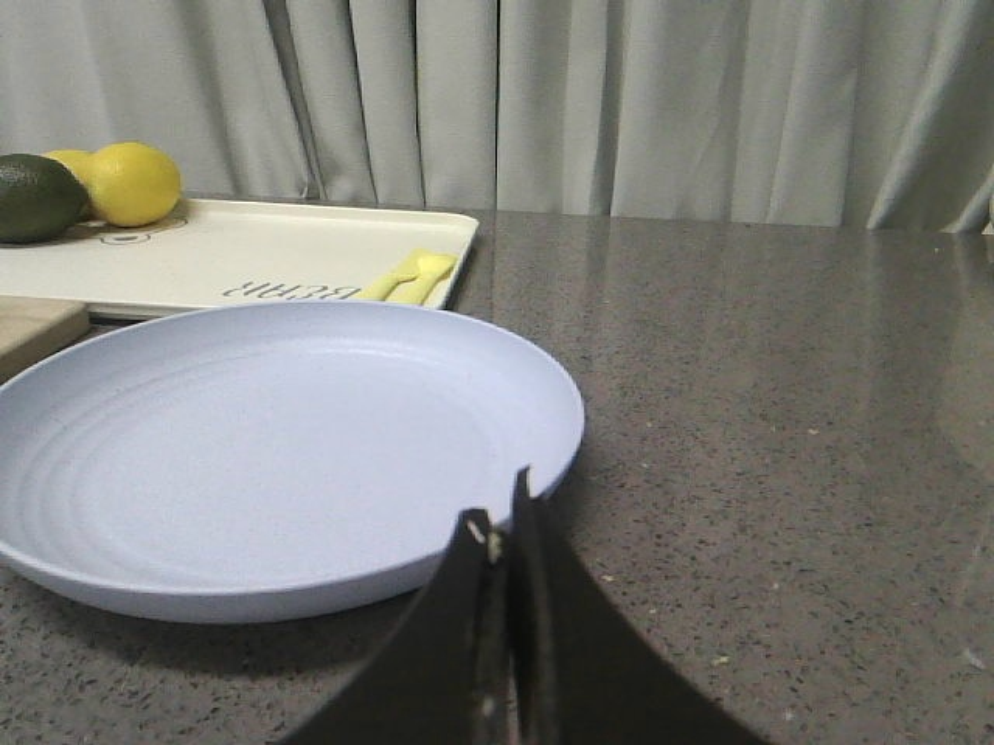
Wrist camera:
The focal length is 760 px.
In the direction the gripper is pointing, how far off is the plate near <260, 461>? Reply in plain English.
Approx. 17.4 centimetres.
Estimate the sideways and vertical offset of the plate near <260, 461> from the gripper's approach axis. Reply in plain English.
It's 9.7 centimetres left and 7.7 centimetres down.
